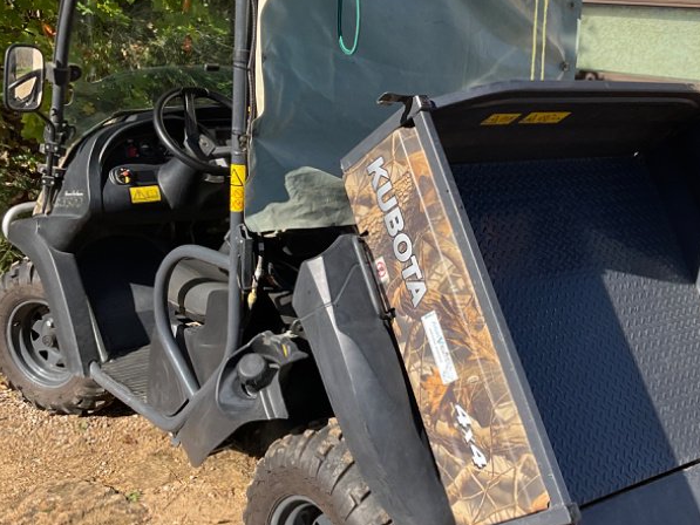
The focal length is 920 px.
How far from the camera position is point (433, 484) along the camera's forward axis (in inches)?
94.0

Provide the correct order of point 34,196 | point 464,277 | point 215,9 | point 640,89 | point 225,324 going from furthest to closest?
point 34,196 → point 215,9 → point 225,324 → point 640,89 → point 464,277

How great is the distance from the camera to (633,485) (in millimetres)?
2664

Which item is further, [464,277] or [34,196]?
[34,196]

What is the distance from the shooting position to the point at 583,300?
2.84 metres

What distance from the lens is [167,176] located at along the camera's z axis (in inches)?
155

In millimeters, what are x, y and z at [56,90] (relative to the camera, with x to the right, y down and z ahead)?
(-1231, -725, 3939)

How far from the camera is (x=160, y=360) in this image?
136 inches

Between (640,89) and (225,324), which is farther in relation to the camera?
(225,324)

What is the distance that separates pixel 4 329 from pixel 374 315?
106 inches

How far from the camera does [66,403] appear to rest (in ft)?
14.5

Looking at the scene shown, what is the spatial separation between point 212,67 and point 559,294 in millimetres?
2019

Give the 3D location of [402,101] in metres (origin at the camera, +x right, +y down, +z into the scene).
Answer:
(0.13, -0.41, 2.32)

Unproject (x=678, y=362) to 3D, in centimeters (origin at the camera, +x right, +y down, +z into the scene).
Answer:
(107, 33, 293)

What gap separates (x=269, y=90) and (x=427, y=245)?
808 millimetres

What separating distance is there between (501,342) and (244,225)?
40.8 inches

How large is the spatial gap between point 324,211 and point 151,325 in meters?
1.59

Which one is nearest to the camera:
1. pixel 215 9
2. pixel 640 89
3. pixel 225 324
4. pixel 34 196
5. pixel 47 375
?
pixel 640 89

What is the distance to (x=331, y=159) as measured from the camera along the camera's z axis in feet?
9.67

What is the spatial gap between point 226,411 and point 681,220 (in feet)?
5.44

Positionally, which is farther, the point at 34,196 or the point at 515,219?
the point at 34,196

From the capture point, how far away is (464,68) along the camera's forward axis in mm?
3238

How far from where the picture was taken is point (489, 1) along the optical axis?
3.24 metres
